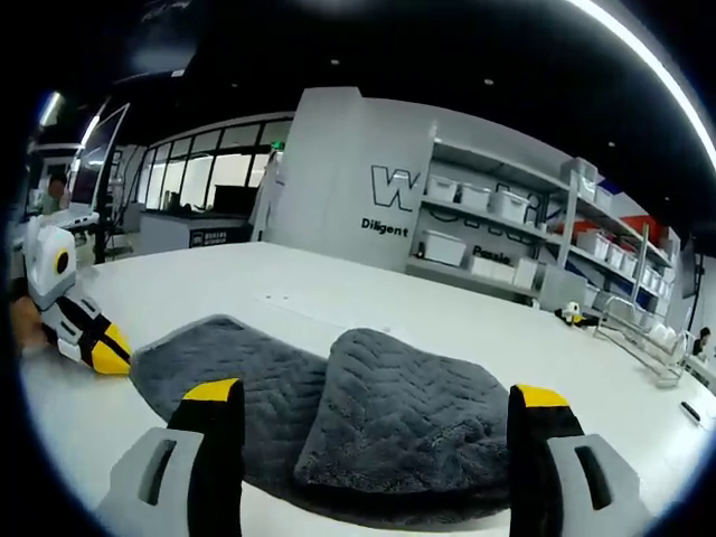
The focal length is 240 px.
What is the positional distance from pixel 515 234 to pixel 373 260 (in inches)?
67.26

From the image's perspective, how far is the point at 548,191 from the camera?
197.5 centimetres

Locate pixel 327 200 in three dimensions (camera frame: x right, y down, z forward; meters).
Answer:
(-0.510, -0.900, 2.592)

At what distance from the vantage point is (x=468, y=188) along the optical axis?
1936 millimetres

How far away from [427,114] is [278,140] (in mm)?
2359

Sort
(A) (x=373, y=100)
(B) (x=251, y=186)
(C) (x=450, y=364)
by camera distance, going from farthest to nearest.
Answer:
(B) (x=251, y=186) > (A) (x=373, y=100) > (C) (x=450, y=364)

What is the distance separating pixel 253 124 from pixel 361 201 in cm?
273.1

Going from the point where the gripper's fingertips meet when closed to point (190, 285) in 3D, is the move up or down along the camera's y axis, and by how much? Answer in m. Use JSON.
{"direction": "up", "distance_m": 0.042}

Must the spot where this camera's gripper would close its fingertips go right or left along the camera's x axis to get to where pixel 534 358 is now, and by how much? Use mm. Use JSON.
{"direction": "right", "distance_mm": 319}

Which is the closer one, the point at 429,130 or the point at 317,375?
the point at 317,375

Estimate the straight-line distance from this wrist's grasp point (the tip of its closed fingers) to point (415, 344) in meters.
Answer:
0.262

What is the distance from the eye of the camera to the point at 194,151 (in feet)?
11.136

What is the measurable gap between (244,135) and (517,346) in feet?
15.199

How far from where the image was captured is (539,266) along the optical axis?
207.6 cm

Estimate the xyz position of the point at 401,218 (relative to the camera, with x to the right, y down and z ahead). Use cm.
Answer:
(32.7, -67.4, 257.7)

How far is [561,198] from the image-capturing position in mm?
1987

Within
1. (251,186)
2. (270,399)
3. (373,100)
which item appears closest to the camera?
(270,399)

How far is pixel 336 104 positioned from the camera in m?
2.315

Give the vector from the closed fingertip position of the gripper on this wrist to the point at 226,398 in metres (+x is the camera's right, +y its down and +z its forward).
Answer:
(-0.070, -0.007, -0.054)

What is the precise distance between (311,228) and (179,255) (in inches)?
86.50

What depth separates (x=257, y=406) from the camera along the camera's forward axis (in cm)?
16.1

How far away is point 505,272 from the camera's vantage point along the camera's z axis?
81.18 inches

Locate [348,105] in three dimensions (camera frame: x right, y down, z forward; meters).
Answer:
(-0.283, -2.113, 2.317)

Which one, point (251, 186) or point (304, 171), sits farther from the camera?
point (251, 186)

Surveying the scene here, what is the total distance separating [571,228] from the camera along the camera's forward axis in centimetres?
163.3

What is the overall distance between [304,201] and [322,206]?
0.743 feet

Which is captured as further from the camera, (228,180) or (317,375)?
(228,180)
